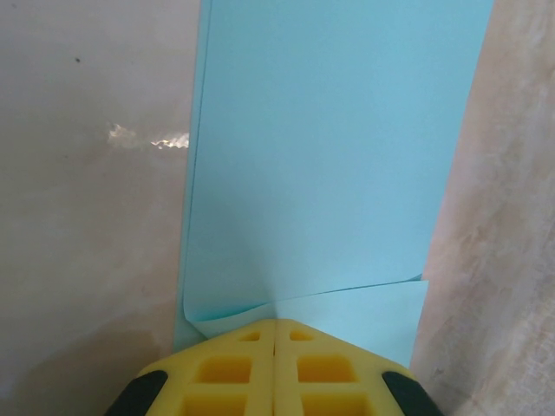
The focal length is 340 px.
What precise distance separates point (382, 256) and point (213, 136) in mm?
73

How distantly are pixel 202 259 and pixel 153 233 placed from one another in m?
0.01

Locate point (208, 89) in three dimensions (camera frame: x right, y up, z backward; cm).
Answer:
(-1.2, 2.4, -6.7)

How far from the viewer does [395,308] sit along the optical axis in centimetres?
12.8

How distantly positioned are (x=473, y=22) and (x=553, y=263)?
209 millimetres

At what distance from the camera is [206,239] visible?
75 mm

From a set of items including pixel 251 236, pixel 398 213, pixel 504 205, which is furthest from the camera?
pixel 504 205

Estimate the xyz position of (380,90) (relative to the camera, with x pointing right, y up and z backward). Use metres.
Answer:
(0.030, 0.034, -0.096)

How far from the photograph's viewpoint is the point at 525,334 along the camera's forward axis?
0.793 ft

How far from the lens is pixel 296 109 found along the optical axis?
0.264 ft

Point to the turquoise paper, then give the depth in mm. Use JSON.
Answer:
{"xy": [329, 156], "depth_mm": 91}

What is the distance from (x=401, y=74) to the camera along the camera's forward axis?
9.9 centimetres

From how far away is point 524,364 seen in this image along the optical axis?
26.0cm

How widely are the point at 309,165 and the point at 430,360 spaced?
0.13 m

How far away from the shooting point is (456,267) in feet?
0.49

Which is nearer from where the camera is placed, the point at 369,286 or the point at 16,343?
the point at 16,343

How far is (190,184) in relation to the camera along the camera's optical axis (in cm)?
7.0

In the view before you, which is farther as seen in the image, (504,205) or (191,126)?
(504,205)
